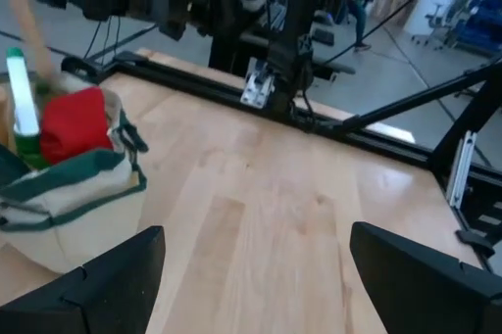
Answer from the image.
| forward gripper travel left to the bag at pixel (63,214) (m) | 0.124 |
| the bag left/right from fingers (m; count left as positive) | 0.137 |
